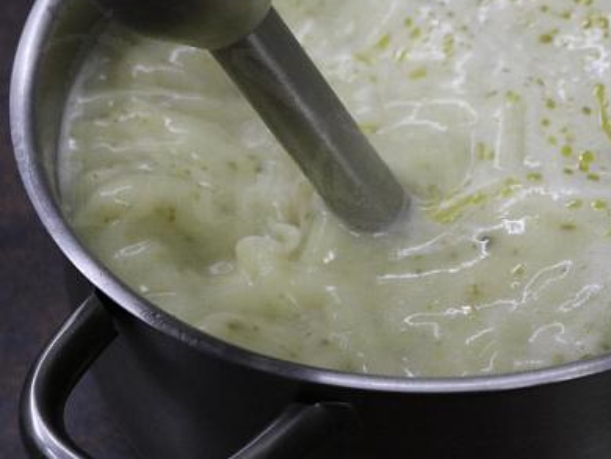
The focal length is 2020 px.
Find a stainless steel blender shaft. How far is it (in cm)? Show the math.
Location: (314, 126)
Edges: (245, 36), (389, 224)
Size in pixels = √((389 - 245)² + (224 - 36)²) = 237 px
Actual size ≈ 7.5 cm
Depth = focal length · actual size / size in pixels = 2020 · 7.5 / 237 = 63.9 cm
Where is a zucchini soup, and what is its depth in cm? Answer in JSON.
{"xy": [498, 127], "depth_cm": 70.2}
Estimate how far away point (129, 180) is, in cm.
67.7
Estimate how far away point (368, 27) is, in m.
0.747
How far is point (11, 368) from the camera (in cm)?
75.6
